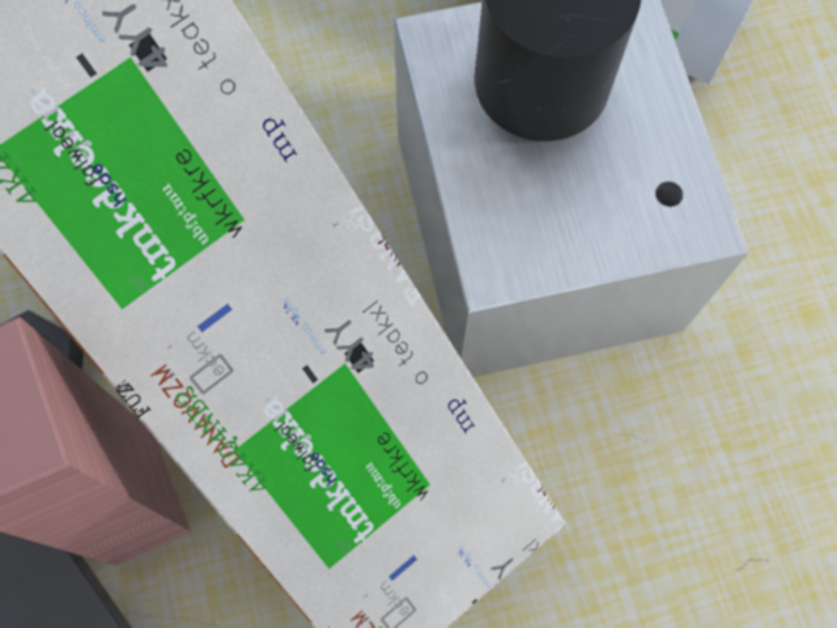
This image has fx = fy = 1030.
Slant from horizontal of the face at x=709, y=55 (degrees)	78
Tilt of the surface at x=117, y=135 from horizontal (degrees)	39
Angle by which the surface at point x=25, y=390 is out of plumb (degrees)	90
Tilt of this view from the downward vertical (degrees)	18
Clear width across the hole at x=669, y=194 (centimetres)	0.7
